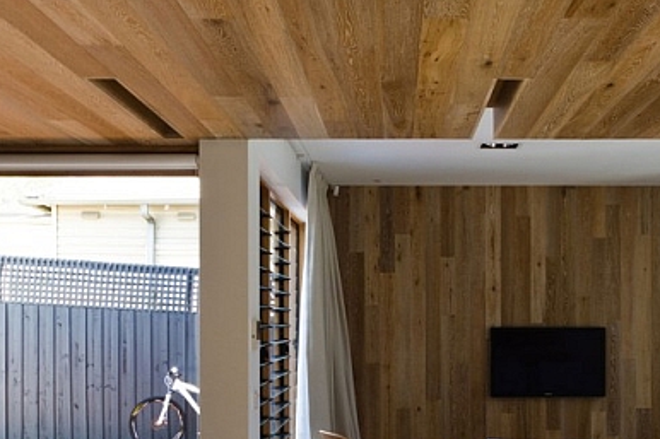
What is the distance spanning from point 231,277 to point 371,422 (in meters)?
3.98

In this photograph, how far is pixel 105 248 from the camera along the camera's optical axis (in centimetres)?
1270

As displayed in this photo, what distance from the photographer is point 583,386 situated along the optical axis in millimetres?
7831

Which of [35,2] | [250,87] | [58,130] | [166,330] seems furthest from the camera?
[166,330]

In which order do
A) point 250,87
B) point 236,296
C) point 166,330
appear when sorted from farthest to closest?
point 166,330, point 236,296, point 250,87

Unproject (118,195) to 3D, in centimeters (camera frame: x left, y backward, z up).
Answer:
(277, -1207, 29)

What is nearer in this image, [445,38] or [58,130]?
[445,38]

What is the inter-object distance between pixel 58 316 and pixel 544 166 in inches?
204

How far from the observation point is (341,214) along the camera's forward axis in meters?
8.17

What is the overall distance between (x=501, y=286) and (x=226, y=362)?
13.9ft

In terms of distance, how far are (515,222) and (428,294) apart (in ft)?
3.40

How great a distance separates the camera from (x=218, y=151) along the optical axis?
445cm

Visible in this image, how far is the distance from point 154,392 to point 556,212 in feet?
14.4

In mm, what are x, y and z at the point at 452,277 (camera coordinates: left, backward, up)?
(-1130, -8073, -539)

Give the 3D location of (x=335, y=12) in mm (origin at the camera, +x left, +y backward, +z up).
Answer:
(-15, -1713, 384)

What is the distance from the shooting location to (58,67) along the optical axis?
2.15 metres

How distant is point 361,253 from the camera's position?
8.12 m

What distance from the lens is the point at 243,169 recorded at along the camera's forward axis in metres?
4.43

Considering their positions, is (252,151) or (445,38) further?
(252,151)

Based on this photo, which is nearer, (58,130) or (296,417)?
(58,130)

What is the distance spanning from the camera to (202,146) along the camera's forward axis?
444 centimetres

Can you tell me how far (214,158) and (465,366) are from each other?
4.30m

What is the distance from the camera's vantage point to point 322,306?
23.7 ft
